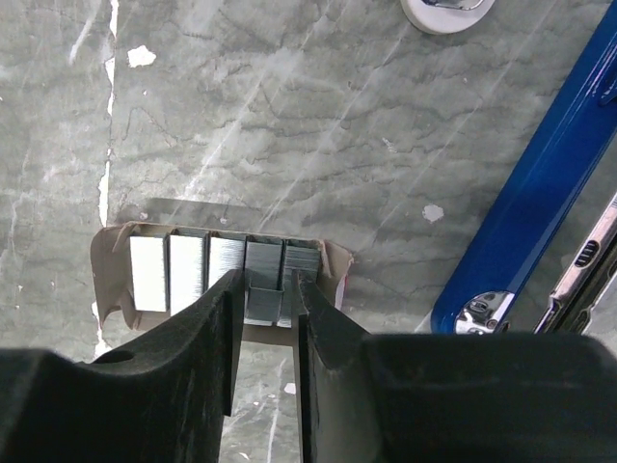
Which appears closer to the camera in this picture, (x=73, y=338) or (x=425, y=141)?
(x=425, y=141)

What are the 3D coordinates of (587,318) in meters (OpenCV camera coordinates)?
(0.085, 0.027, 0.132)

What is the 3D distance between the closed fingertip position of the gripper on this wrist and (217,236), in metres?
0.024

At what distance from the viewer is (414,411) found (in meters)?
0.032

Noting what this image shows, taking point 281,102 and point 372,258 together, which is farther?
point 372,258

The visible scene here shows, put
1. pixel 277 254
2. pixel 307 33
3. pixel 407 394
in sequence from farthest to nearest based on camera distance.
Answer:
pixel 277 254 → pixel 307 33 → pixel 407 394

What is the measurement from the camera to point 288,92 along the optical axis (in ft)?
0.445

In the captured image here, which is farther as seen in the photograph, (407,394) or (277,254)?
(277,254)

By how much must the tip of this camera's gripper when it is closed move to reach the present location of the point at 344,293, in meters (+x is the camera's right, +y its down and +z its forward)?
(0.029, 0.006, 0.016)

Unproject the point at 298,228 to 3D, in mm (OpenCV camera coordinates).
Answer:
(-4, -1, 154)

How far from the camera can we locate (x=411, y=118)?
0.462ft

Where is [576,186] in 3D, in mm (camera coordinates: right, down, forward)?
(85, -14, 138)

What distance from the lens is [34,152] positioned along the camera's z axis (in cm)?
13.8

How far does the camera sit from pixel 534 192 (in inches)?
5.65

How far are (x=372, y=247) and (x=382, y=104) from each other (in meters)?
0.051

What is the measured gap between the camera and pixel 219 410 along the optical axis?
0.357 ft

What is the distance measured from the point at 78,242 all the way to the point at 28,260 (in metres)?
0.022

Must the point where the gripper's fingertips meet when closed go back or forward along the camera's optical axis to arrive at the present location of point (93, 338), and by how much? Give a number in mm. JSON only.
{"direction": "forward", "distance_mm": 19}

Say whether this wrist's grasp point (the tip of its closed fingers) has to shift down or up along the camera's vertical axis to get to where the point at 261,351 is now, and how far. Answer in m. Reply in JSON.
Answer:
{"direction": "down", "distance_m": 0.032}

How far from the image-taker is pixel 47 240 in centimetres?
15.1

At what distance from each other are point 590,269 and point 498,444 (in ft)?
0.411

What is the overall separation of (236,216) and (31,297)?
90 millimetres

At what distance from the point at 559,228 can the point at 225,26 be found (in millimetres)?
124

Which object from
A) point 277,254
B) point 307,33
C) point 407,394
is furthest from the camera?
point 277,254

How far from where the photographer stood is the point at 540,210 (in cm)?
14.4

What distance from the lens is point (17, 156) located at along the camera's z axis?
139mm

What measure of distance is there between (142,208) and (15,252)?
54mm
